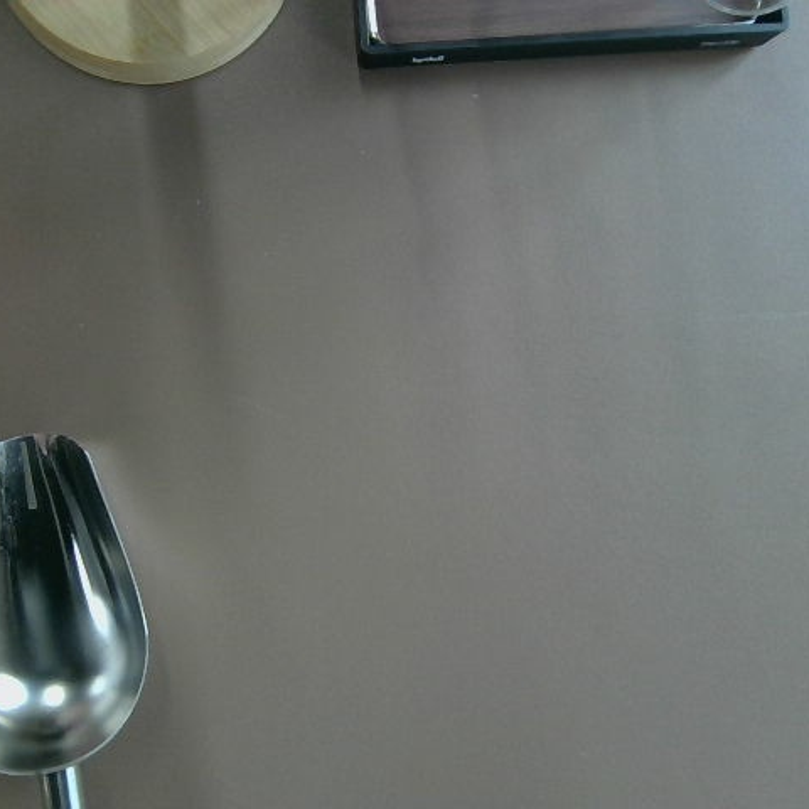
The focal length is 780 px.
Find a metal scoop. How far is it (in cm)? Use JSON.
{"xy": [37, 631], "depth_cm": 35.1}
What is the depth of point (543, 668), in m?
0.386
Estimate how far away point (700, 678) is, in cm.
38.9
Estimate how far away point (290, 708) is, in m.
0.380
